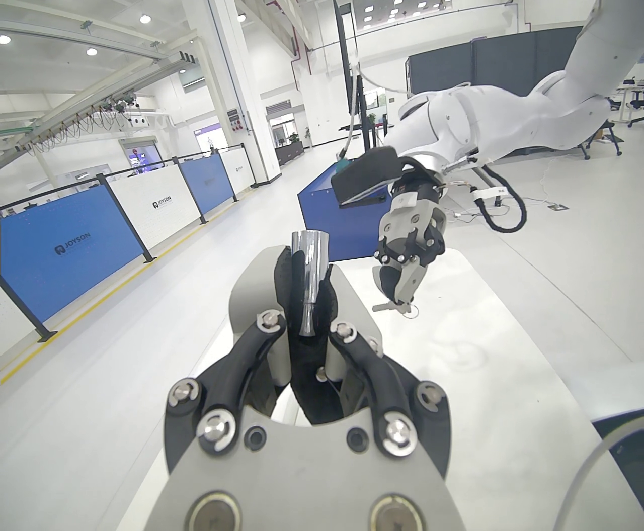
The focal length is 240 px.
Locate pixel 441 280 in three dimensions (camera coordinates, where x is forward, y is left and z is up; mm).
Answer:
(572, -321, -24)

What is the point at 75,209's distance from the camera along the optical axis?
2.541 metres

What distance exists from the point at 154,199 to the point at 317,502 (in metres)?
4.454

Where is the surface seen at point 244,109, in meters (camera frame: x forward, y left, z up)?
(5.072, 1.363, 3.463)

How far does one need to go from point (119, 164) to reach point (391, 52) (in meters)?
6.891

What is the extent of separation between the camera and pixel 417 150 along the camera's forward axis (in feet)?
0.949

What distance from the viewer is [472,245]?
5.866 feet

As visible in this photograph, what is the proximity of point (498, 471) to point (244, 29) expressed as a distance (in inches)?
330.70

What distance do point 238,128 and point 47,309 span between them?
4925 millimetres

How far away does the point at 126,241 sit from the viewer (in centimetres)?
310.3

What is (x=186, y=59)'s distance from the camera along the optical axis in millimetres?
4577

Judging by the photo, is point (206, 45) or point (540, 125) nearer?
point (540, 125)

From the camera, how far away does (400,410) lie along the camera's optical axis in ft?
0.213

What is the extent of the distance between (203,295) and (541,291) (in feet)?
7.707

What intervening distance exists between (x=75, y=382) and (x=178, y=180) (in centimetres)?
352.9

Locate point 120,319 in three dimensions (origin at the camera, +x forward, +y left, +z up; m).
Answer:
(2.105, 1.692, -0.439)

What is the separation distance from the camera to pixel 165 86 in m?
5.531

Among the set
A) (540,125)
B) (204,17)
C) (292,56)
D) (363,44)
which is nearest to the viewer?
(540,125)

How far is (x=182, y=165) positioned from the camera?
13.726 feet

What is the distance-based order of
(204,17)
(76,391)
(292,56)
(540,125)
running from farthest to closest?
(292,56) > (204,17) > (76,391) > (540,125)

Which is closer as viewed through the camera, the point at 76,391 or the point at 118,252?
the point at 76,391

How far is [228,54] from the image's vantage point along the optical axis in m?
4.421
